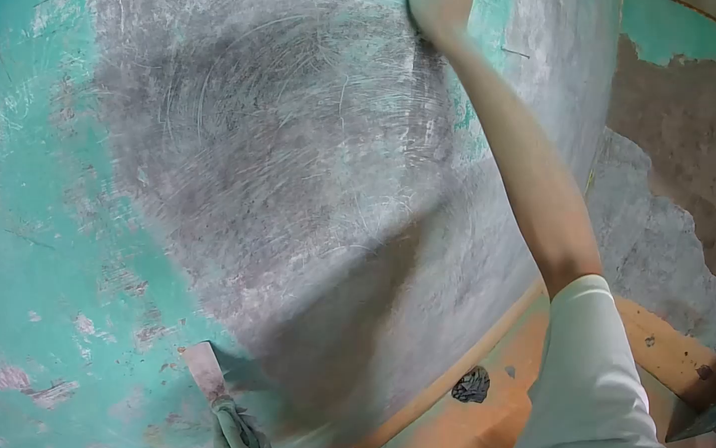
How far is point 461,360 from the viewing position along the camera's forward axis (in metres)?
1.311

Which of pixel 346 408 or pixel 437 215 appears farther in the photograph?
pixel 346 408

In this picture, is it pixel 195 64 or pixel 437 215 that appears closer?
pixel 195 64

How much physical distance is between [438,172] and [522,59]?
330mm

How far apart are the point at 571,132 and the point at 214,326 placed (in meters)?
1.275

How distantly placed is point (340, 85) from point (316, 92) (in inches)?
1.13

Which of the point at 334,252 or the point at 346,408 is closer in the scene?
the point at 334,252

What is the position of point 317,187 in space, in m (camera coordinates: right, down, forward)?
(-0.046, -0.041, 0.342)

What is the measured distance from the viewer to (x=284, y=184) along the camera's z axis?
0.313m

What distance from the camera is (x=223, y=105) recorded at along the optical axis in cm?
23.4

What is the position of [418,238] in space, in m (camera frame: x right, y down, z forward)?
(0.106, 0.025, 0.532)

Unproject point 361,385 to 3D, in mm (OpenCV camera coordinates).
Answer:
(6, 394, 680)

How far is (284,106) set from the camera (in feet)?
0.894

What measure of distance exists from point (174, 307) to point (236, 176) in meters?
0.162

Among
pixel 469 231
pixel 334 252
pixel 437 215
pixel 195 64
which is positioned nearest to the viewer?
pixel 195 64

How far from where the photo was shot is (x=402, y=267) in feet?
1.761

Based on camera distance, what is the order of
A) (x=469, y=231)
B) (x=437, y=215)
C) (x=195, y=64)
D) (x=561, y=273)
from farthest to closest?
(x=469, y=231) → (x=437, y=215) → (x=561, y=273) → (x=195, y=64)

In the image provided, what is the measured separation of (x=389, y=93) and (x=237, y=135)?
18.5 centimetres

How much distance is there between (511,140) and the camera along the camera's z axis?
0.840ft

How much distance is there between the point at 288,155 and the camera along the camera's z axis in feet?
0.985

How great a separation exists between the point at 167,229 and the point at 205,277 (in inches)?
2.91

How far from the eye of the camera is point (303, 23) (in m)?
0.236

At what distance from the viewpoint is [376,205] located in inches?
16.64
